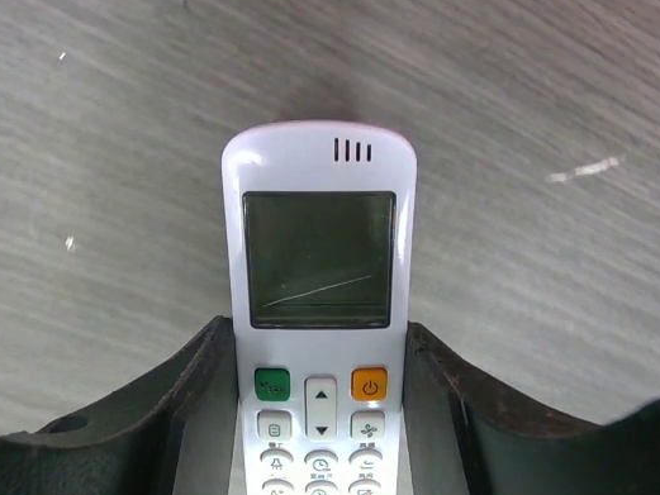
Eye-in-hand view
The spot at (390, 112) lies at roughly 14.4 centimetres from the camera.
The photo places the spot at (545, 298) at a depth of 16.8 centimetres.
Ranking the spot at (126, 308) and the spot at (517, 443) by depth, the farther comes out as the spot at (126, 308).
